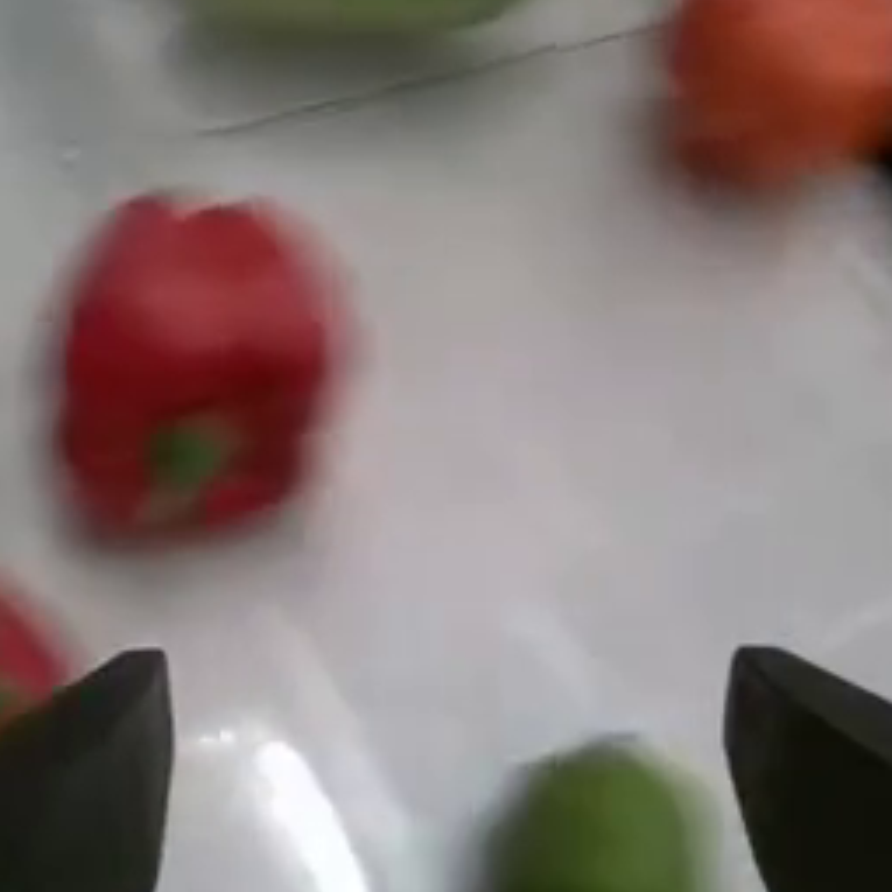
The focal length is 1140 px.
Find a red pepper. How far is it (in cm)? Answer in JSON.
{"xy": [204, 299], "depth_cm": 24.0}
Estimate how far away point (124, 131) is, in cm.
34.4
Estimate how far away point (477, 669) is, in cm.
28.1
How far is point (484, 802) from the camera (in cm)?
26.5
